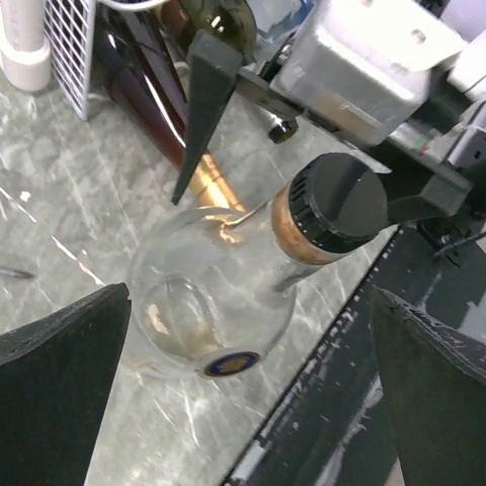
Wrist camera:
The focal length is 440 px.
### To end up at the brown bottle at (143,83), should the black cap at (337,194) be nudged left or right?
Left.

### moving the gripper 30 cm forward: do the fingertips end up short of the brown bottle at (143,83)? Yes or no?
No.

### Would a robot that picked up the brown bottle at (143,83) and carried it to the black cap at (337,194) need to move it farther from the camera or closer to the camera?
Closer.

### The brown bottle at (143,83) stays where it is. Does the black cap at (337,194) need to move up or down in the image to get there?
Up.

